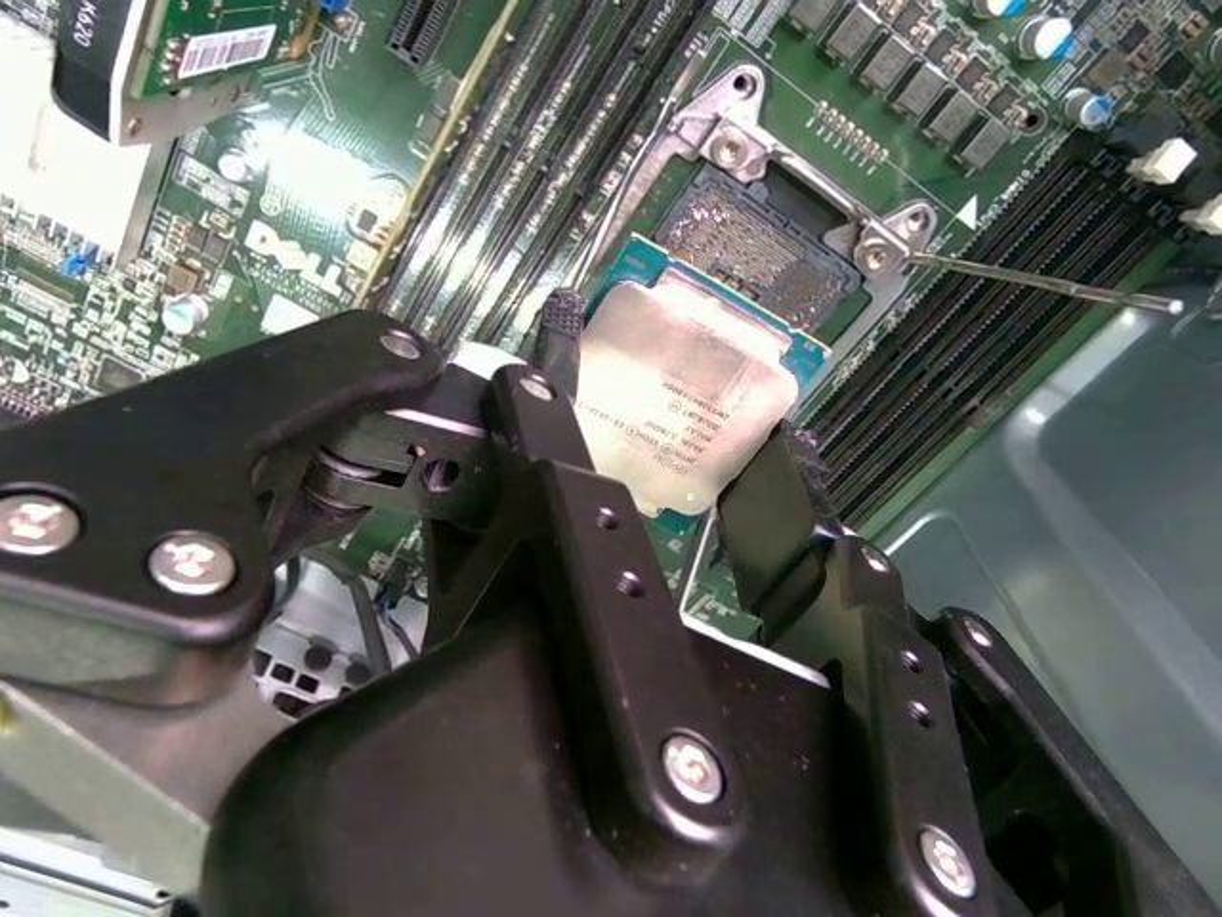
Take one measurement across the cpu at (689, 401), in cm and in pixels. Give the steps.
Real size ≈ 4.2 cm
Opposite edges: (580, 335), (760, 444)
Apparent size = √((760 − 580)² + (444 − 335)²) = 210 px
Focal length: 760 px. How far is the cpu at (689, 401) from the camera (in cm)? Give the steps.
Depth = focal length × real size ÷ apparent size = 760 × 4.2 ÷ 210 = 15.2 cm
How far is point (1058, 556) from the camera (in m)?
0.186
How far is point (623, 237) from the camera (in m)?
0.193
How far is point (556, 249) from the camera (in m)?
0.194
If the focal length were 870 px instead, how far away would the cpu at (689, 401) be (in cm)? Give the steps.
Depth = focal length × real size ÷ apparent size = 870 × 4.2 ÷ 210 = 17.4 cm
